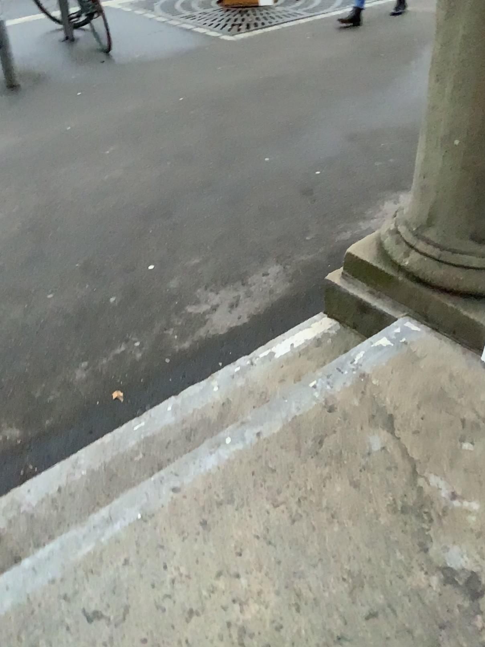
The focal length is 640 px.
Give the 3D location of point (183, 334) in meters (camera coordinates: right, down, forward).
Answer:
(-0.22, 0.04, 2.35)

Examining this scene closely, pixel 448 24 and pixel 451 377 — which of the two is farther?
pixel 451 377

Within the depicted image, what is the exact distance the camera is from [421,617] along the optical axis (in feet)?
4.22

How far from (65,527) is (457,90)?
1509 millimetres

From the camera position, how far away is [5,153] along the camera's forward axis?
3.84m

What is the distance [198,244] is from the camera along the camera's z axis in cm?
287

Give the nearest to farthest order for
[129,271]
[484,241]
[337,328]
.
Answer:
1. [484,241]
2. [337,328]
3. [129,271]

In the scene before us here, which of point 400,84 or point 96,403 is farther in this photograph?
point 400,84

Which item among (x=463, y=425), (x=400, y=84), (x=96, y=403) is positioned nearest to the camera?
(x=463, y=425)

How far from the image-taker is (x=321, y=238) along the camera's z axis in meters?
2.87

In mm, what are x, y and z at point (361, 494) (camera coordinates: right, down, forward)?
(278, 400, 1516)

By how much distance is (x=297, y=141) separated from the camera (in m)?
3.76

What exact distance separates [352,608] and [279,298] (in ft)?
4.49

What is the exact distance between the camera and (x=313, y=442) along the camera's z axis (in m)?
1.64

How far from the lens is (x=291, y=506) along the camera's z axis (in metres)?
1.50

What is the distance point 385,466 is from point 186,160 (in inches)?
99.5

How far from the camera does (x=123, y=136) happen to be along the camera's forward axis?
3.98m

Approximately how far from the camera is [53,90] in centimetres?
484

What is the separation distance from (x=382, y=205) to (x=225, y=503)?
1.98 metres

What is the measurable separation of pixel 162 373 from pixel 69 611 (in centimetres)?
94

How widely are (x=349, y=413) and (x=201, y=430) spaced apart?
45cm

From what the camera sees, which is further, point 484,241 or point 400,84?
point 400,84

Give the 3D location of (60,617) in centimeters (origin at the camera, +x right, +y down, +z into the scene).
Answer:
(-37, 60, 132)
